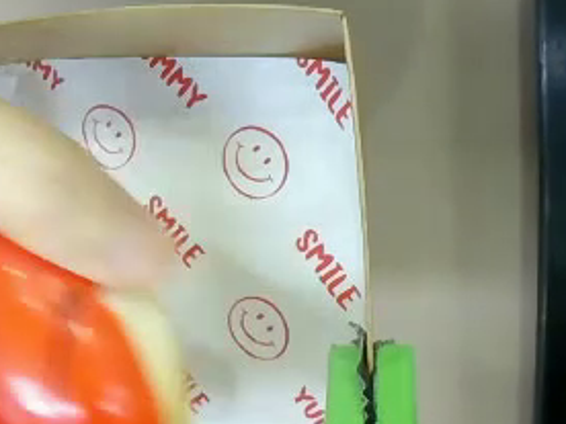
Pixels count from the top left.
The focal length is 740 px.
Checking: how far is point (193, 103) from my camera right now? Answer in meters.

0.160 m

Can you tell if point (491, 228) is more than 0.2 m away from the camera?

Yes

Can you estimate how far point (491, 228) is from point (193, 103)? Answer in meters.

0.202 m

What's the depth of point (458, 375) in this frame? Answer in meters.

0.351 m

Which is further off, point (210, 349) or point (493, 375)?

Point (493, 375)

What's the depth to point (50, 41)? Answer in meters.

0.163 m

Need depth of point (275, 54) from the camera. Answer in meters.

0.154 m

